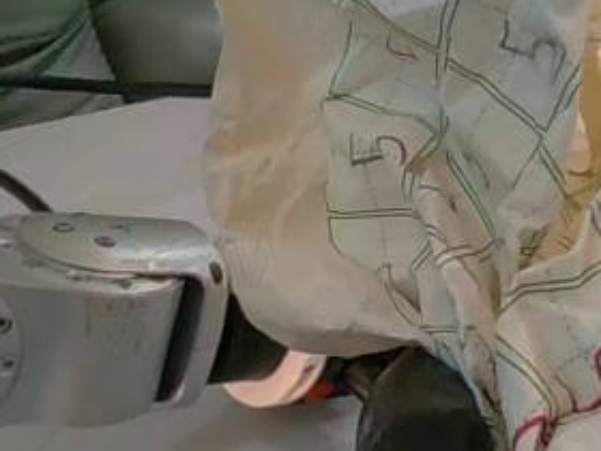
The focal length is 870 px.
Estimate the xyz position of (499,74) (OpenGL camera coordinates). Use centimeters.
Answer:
(2.1, 1.6, -9.4)

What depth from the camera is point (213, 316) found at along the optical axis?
269 millimetres

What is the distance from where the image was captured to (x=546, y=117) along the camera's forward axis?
9.3 cm

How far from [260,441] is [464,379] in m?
0.245

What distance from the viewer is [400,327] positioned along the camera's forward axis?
3.89 inches

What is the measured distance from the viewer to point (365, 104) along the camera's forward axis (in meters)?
0.110

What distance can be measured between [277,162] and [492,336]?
2.14 inches

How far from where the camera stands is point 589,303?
2.71 inches

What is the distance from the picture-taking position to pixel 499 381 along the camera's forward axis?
72 millimetres

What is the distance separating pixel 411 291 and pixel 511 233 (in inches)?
0.56

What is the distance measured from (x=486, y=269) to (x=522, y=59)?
0.074 feet

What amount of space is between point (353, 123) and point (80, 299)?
0.150m

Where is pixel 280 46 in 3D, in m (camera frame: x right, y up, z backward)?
(-0.002, 0.024, -0.122)

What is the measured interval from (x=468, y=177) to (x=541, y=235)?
0.036ft

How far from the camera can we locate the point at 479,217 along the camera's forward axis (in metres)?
0.095

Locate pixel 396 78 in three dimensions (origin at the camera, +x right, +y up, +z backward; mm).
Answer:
(11, 17, -105)

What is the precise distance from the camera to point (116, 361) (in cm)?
25.5

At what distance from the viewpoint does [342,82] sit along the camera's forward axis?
0.371 ft
